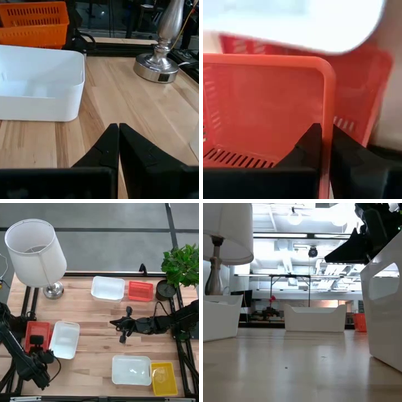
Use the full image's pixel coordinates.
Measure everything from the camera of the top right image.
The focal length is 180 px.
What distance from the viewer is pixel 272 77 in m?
0.168

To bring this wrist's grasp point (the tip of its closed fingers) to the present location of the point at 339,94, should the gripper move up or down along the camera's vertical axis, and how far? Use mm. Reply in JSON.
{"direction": "up", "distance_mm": 26}

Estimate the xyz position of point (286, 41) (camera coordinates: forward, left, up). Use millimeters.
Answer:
(129, 12, 41)

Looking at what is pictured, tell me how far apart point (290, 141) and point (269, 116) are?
3.3cm

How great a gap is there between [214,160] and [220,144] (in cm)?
1.8

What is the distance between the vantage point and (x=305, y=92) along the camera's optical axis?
16.2 centimetres

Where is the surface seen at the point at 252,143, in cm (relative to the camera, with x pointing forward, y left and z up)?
(19.5, 5.4, -4.8)

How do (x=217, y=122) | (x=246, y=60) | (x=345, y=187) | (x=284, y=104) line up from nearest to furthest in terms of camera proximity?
(x=345, y=187)
(x=246, y=60)
(x=284, y=104)
(x=217, y=122)

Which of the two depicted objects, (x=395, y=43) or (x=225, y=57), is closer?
(x=225, y=57)

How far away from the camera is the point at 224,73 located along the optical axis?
182 mm

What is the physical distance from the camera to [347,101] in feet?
0.650

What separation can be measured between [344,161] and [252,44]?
18.7 centimetres

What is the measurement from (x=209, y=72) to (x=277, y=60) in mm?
129

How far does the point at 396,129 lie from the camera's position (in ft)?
0.709

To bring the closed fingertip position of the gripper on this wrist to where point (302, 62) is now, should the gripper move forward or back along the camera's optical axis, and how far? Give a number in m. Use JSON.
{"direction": "back", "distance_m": 0.032}

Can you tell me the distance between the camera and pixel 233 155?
197 millimetres

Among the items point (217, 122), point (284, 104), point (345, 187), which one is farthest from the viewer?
point (217, 122)

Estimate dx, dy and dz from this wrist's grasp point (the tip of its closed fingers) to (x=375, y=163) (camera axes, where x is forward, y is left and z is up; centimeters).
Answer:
(-4.9, -1.1, -0.1)

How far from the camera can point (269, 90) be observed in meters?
0.173

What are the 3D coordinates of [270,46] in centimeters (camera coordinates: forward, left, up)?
(21.6, 3.8, 6.4)

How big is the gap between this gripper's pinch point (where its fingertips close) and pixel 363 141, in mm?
67

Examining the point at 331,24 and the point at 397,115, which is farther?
the point at 397,115

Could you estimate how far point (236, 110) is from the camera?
19.0 cm

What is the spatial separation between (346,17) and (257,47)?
105 mm

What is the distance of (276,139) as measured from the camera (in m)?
0.184

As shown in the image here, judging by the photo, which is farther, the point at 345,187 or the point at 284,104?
the point at 284,104

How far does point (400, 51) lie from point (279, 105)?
0.131m
